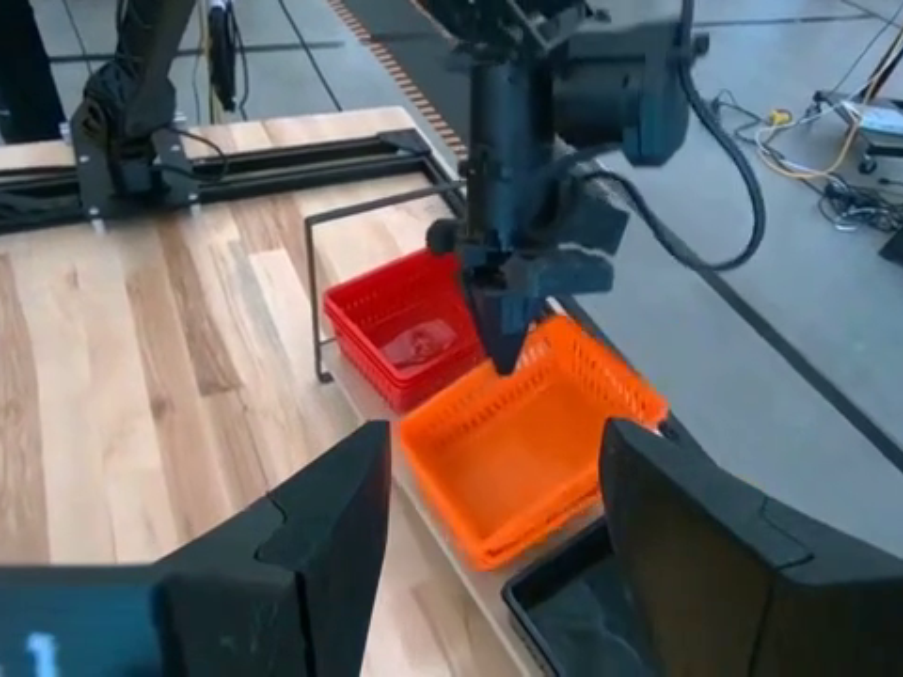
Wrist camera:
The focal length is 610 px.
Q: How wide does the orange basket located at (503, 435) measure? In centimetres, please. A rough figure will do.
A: 18 cm
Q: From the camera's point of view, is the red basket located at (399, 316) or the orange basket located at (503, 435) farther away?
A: the red basket
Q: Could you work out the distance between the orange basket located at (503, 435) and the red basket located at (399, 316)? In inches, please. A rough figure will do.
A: 6 in
